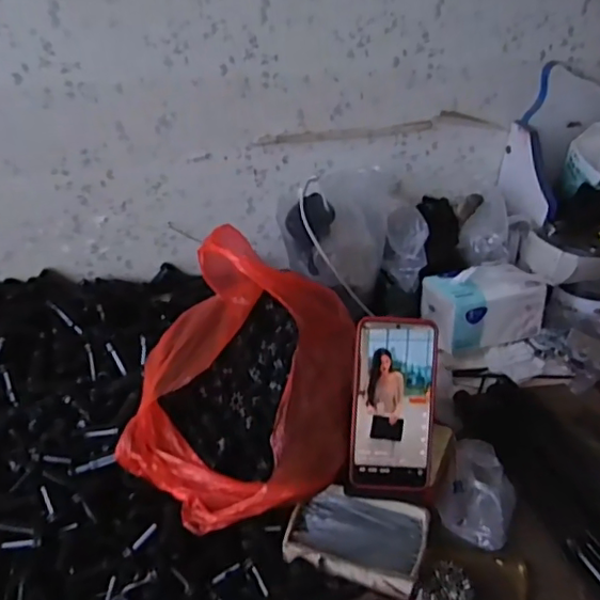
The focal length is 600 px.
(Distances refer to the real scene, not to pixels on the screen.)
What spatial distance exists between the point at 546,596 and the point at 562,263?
444 millimetres

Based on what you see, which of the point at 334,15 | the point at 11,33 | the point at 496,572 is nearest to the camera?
the point at 496,572

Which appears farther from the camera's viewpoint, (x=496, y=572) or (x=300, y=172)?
(x=300, y=172)

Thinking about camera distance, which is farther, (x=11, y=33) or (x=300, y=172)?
(x=300, y=172)

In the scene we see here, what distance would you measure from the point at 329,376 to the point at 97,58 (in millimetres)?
437

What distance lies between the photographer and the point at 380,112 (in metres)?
0.848

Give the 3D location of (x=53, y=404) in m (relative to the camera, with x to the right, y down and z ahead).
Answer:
(-0.260, 0.115, 0.655)

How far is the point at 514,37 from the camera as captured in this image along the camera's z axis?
0.853 meters

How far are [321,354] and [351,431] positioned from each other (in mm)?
85

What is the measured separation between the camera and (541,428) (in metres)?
0.680

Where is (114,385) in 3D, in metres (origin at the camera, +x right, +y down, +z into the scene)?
(-0.203, 0.100, 0.680)

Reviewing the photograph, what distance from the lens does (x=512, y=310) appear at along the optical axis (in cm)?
78.2

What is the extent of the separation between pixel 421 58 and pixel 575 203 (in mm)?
321

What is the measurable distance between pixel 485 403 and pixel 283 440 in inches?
11.60

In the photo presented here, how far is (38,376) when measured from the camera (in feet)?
2.395

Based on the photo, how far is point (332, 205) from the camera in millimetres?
787

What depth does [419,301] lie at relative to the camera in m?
0.839

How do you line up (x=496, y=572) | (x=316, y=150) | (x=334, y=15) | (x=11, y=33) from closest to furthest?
(x=496, y=572), (x=11, y=33), (x=334, y=15), (x=316, y=150)

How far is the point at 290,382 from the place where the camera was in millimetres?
584

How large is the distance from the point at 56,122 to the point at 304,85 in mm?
298

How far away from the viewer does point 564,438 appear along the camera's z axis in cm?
67.8

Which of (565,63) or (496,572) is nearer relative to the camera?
(496,572)

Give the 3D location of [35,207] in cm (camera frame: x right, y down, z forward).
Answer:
(-32.0, -10.7, 78.2)
